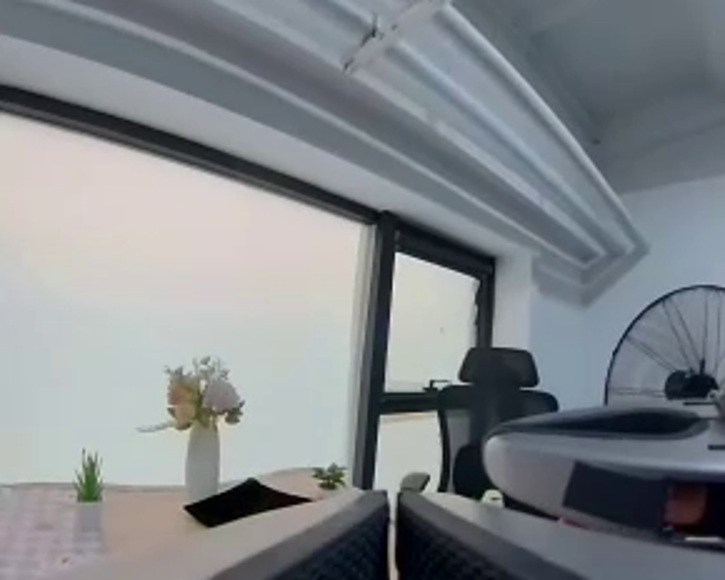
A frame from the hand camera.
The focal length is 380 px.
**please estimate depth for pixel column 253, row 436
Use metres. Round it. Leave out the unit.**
1.38

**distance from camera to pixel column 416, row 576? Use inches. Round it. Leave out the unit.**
3

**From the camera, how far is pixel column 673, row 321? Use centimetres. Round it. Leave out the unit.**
115

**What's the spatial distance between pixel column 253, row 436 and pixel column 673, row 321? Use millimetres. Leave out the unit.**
1673

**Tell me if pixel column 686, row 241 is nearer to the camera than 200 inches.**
yes

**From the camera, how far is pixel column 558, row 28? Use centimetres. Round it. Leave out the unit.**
210

